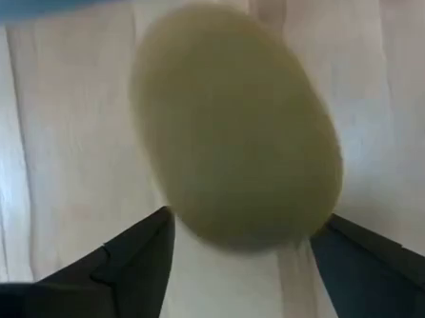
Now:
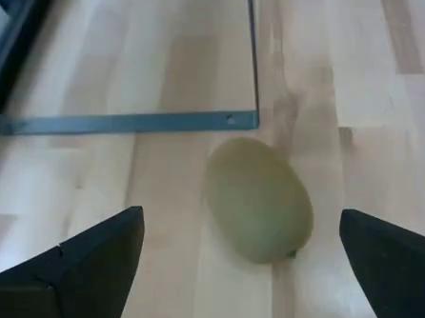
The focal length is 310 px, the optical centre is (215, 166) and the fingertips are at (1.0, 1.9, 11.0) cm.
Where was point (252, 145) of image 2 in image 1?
[217, 19]
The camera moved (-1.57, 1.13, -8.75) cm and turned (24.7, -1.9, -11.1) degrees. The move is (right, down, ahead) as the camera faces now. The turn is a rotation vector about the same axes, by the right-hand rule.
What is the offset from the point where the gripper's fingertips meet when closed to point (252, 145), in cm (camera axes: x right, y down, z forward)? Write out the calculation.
Same point in image 1: (217, 19)
Lens distortion: small
Without the rotation = (217, 19) rotated by (-24.7, 1.9, 11.1) degrees = (240, 165)
Disparity in y = 165 − 145 = 20 px
Pixels from centre = 165 − 166 = -1 px
Depth = (focal length × move down − pixels from centre × move ahead) ÷ disparity = (310 × 1.13 − (-1) × (-8.75)) ÷ 20 = (350.3 − 8.75) ÷ 20 = 341.55 ÷ 20 = 17.1 cm
Right of the camera = (x − centre x) × depth ÷ focal length = (252 − 215) × 17.1 ÷ 310 = 2.0 cm
Down from the camera = (y − centre y) × depth ÷ focal length = (145 − 166) × 17.1 ÷ 310 = -1.2 cm
Offset = (right, down, depth) − fingertips = (2.0, -1.2, 17.1) − (1.0, 1.9, 11.0) = (1.0, -3.1, 6.1) cm
Between the fingers? no
